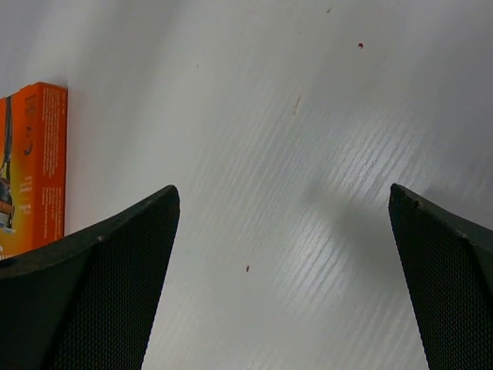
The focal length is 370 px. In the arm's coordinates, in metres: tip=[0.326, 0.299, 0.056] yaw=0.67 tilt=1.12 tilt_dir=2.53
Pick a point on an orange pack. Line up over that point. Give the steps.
Orange pack: at (26, 120)
Going straight down, the gripper lands at: (329, 199)
Error right in the picture ~ -0.276 m
Error up in the picture ~ 0.073 m
Picture right, in the arm's axes = (cos(yaw), sin(yaw)) = (cos(0.67), sin(0.67)) = (0.784, 0.621)
Picture up, in the arm's axes = (-sin(yaw), cos(yaw)) = (-0.621, 0.784)
Move = error right * picture right + error up * picture up = -0.276 * (0.784, 0.621) + 0.073 * (-0.621, 0.784) = (-0.262, -0.114) m
New position = tip + move = (0.326, 0.299) + (-0.262, -0.114) = (0.064, 0.185) m
Distance to move = sqrt((-0.262)**2 + (-0.114)**2) = 0.286 m
Lined up already (within 0.02 m)? 0.286 >= 0.02, so no
